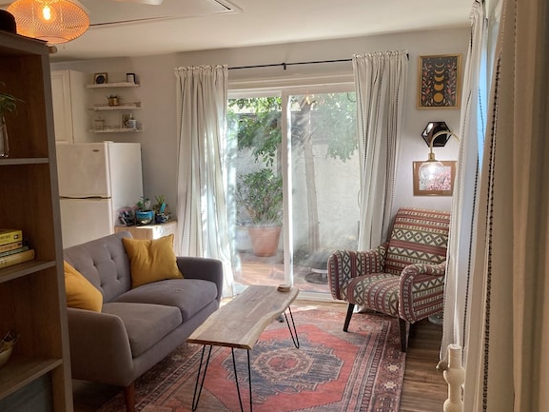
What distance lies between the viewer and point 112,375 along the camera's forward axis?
2732mm

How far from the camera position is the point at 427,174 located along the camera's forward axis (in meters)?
4.42

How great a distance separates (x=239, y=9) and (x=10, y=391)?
2690mm

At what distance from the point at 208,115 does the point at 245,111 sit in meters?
0.38

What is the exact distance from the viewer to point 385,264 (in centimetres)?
431

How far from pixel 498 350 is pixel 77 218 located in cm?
433

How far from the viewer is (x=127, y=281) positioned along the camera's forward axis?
3.87 m

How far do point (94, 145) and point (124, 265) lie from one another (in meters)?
1.41

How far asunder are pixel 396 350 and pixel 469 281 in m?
1.18

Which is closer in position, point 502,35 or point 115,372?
point 502,35

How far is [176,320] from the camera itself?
10.8 feet

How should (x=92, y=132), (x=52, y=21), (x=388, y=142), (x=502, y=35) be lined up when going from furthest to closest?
(x=92, y=132) > (x=388, y=142) > (x=52, y=21) > (x=502, y=35)

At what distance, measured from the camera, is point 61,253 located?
1.84 metres

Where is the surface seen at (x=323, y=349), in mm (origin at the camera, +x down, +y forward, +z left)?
(1048, 3696, -361)

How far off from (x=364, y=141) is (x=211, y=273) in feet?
5.76

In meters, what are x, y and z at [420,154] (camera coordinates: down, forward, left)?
(-0.45, 4.47, -1.28)

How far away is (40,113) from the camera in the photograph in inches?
70.2

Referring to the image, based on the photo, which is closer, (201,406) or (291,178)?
(201,406)

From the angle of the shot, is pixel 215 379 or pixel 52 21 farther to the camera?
pixel 215 379

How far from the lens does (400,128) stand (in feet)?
14.4

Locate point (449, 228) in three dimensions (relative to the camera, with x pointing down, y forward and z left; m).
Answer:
(0.17, 3.82, -1.31)

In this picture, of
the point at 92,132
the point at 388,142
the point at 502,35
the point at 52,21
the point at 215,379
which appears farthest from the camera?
the point at 92,132

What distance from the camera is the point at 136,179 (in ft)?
16.9
